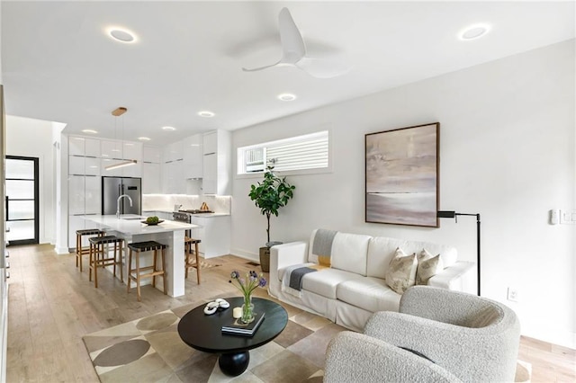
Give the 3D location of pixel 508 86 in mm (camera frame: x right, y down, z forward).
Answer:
(2153, -1026, 2795)

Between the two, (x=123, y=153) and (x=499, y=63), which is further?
(x=123, y=153)

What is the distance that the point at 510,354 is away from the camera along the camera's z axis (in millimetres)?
1256

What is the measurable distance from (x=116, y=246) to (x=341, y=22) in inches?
185

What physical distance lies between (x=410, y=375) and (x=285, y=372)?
1.38 m

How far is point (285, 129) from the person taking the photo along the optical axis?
196 inches

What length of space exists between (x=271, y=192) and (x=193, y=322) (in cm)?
269

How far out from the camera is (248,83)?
342cm

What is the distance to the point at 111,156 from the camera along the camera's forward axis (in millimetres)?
6949

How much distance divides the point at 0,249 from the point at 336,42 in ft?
10.2

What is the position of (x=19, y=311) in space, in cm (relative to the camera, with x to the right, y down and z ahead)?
(-310, 139, 330)

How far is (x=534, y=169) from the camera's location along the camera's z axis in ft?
8.73

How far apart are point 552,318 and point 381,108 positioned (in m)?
2.77

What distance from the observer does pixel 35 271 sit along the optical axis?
4984mm

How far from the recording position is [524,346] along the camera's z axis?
255cm

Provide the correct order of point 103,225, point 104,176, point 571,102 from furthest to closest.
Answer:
point 104,176, point 103,225, point 571,102

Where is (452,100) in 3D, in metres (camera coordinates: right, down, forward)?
(1.80, -1.00, 3.13)

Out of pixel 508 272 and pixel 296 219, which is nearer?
pixel 508 272

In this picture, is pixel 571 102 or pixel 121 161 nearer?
pixel 571 102

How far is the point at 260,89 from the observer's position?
3.63 meters

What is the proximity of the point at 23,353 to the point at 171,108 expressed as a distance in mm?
3363

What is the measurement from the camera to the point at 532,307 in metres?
2.66

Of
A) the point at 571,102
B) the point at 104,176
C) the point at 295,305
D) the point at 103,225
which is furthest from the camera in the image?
the point at 104,176
